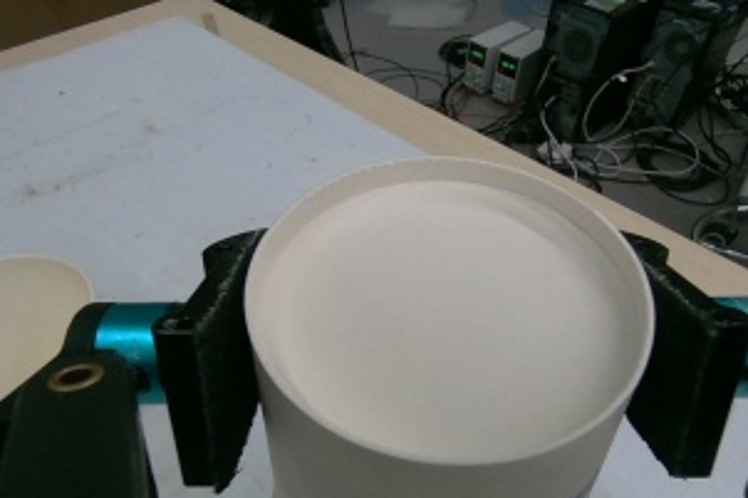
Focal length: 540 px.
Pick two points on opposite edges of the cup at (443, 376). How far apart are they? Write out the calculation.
True span ≈ 5.2 cm
Edge pixels: (258, 376), (637, 376)
Span in pixels = 637 − 258 = 379 px
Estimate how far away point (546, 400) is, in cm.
7.3
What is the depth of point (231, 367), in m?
0.084
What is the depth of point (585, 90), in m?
1.422
